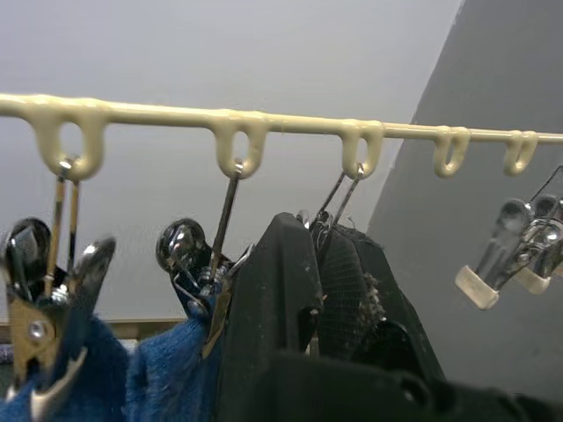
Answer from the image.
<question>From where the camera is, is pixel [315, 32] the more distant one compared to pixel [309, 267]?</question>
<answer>Yes.</answer>
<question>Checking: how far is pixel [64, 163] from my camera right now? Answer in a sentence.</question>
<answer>From the lens, pixel [64, 163] is about 9.3 cm away.</answer>
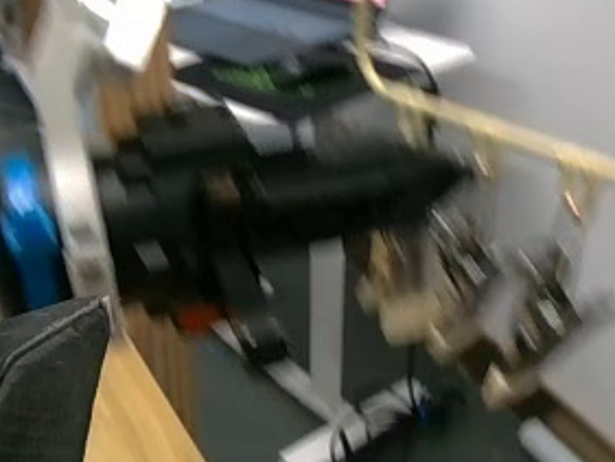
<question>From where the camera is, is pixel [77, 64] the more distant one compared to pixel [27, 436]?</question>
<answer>Yes.</answer>
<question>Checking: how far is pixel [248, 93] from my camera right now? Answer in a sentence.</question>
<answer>From the lens, pixel [248, 93] is about 101.3 cm away.</answer>
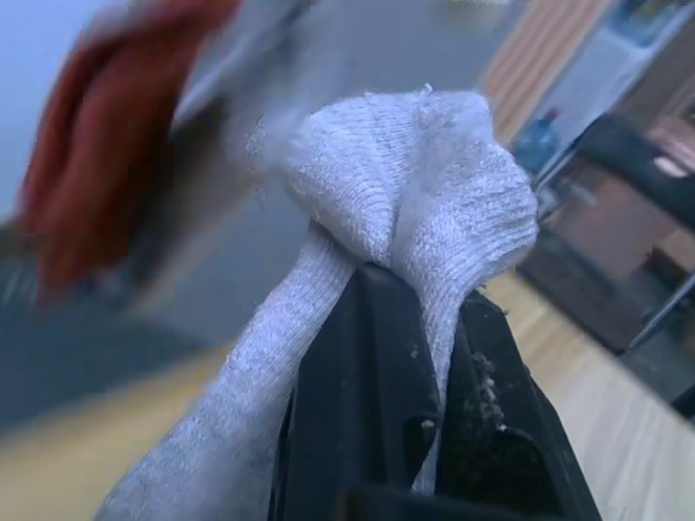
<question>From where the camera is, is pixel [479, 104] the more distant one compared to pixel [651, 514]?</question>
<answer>No.</answer>
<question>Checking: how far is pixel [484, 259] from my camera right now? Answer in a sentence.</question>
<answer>From the lens, pixel [484, 259] is about 8.5 cm away.</answer>
